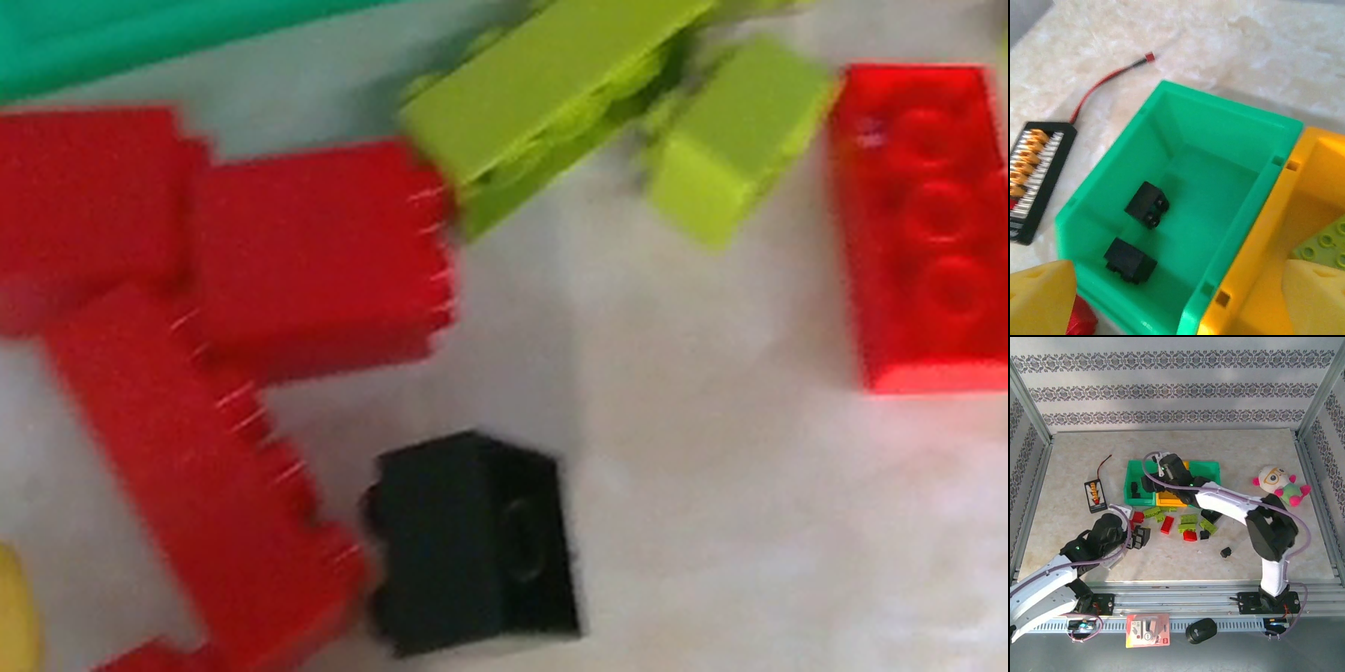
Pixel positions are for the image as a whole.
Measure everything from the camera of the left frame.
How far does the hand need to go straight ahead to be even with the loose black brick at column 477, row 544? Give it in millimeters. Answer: About 68 millimeters
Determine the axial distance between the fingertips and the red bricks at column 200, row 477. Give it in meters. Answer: About 0.074 meters
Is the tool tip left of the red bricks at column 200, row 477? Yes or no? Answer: No
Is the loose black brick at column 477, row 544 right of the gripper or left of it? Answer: Left
